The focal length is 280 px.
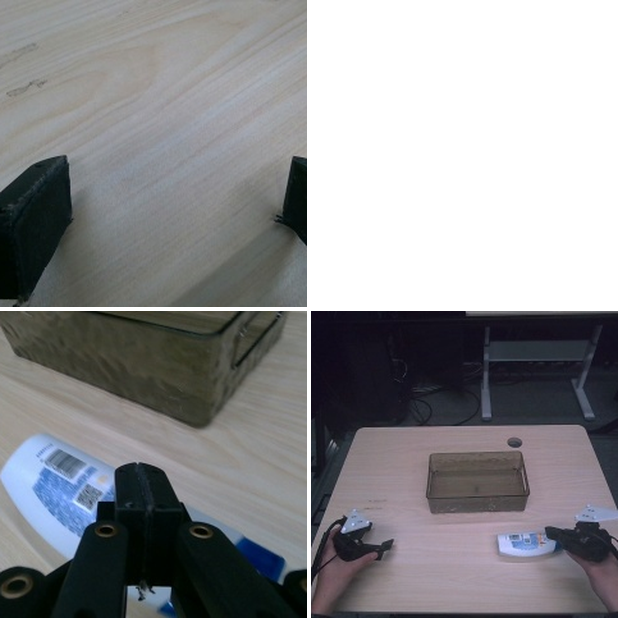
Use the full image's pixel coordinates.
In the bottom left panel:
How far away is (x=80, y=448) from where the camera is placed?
8.72 inches

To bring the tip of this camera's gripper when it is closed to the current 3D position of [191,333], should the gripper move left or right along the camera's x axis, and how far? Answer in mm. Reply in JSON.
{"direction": "right", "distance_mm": 30}

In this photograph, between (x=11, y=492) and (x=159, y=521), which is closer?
(x=159, y=521)

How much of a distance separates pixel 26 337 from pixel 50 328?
5.5 cm

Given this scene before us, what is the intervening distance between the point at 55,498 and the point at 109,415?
4.26 inches

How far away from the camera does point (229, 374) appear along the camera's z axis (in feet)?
0.684

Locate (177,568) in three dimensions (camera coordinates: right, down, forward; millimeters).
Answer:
(6, 27, 74)

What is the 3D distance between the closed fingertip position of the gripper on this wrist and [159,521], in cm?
4.0

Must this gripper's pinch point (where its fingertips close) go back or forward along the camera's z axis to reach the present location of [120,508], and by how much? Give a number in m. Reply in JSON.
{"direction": "back", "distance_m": 0.038}

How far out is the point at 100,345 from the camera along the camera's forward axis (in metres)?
0.216

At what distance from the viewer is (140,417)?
23.6 cm

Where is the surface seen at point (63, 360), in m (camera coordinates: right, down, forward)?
(-0.089, -0.103, 0.263)

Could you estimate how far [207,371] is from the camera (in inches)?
7.20

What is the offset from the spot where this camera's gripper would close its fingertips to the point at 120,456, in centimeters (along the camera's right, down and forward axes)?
(-1.7, -1.3, 10.1)

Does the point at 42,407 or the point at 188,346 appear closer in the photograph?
the point at 188,346

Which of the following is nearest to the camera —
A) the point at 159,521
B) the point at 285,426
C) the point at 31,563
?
the point at 159,521

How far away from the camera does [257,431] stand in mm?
218

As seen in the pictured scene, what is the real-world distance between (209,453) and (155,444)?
0.040 meters

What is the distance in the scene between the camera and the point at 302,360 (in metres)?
0.262

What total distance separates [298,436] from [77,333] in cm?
18.6

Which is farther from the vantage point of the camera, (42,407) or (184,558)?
(42,407)

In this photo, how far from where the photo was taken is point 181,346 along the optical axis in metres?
0.175

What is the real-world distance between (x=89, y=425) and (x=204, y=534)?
0.183 meters

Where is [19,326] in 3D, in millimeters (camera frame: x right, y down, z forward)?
(-136, -140, 264)

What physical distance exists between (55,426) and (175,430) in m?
0.105

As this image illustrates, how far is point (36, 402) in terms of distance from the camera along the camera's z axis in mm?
261

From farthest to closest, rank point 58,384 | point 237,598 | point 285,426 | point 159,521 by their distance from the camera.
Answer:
point 58,384 → point 285,426 → point 159,521 → point 237,598
